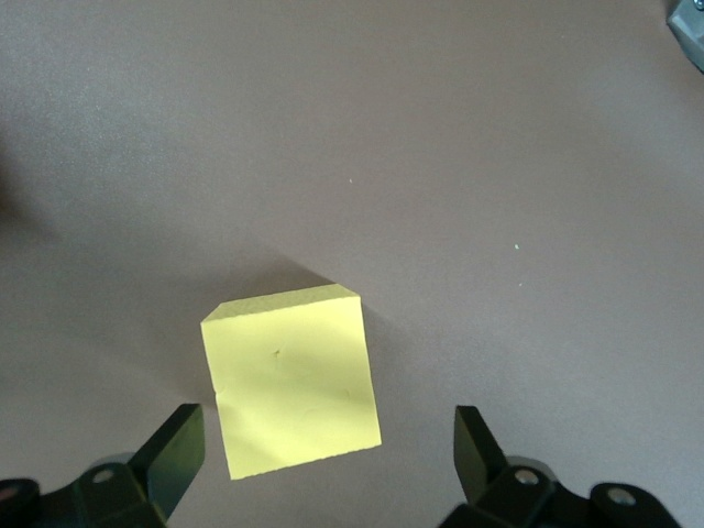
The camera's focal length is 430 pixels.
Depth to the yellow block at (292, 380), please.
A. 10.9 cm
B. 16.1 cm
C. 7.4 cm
B
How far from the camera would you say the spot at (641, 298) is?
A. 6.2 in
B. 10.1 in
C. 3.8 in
B
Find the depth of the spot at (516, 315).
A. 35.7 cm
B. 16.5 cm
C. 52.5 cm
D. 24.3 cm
D
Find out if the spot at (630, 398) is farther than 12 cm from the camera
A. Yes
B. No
A
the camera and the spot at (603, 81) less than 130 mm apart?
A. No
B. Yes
A
